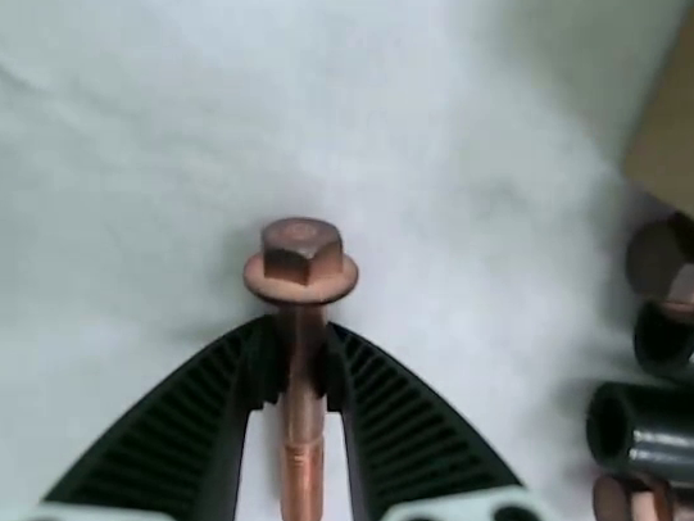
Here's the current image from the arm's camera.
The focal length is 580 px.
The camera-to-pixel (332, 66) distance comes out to 10 cm.
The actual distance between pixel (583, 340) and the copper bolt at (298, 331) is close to 6 cm.
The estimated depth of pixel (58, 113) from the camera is 10 cm.
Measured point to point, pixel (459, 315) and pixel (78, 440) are 9 cm apart.
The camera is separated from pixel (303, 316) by 11 cm.
